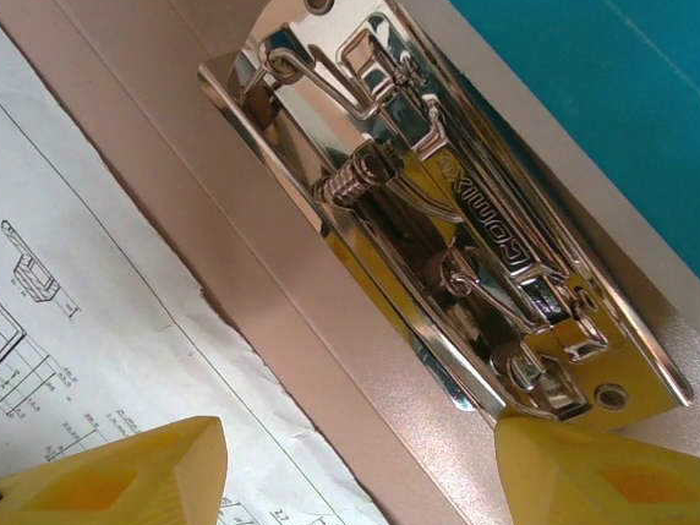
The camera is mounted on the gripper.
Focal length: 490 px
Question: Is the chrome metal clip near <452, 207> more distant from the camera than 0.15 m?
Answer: no

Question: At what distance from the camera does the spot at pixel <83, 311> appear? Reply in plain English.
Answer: About 0.132 m from the camera.

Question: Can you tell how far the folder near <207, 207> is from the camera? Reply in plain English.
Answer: About 0.104 m from the camera.

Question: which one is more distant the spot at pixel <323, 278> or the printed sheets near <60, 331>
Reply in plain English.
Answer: The printed sheets near <60, 331> is the more distant one.

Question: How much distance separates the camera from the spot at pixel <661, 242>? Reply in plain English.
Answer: It's about 0.074 m away.

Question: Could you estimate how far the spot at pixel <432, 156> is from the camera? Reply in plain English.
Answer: The camera is 0.080 m from the spot at pixel <432, 156>.

